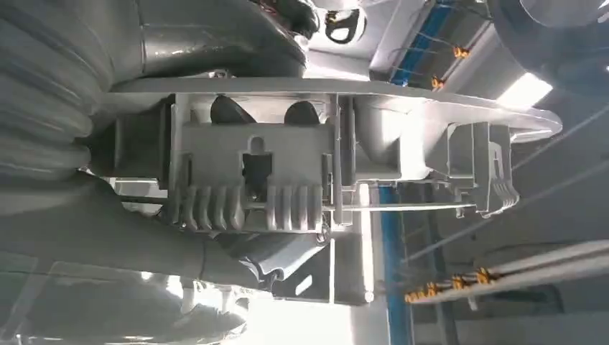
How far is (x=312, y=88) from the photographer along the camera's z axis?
3.33 inches

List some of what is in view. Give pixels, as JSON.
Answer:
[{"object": "clip block", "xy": [252, 173]}]
